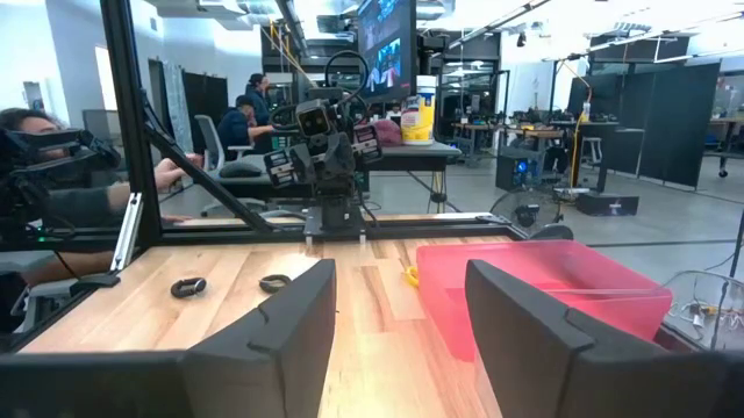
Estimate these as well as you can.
1. Sideways distance, fingertips to the pink bin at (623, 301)?
right by 10.0 inches
2. Teleop check — nudging the hand 13 inches forward, would it still be short of the pink bin? Return a boolean.
false
